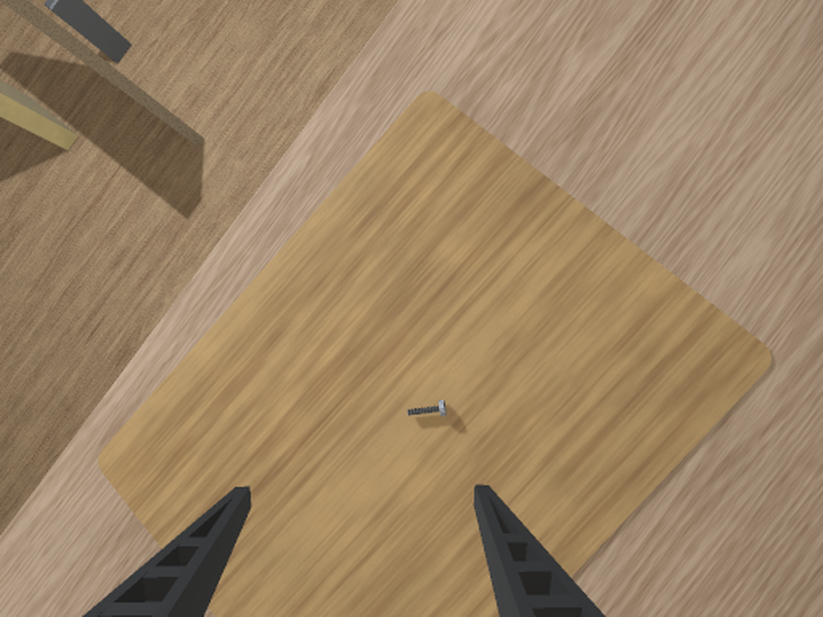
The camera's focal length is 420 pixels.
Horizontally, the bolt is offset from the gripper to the right.
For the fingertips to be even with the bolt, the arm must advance 11 cm.
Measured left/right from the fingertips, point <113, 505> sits 18 cm left.
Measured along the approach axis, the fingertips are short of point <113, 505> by 14 cm.
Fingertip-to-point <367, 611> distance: 16 cm.
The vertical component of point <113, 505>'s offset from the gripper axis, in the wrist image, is 10 cm down.
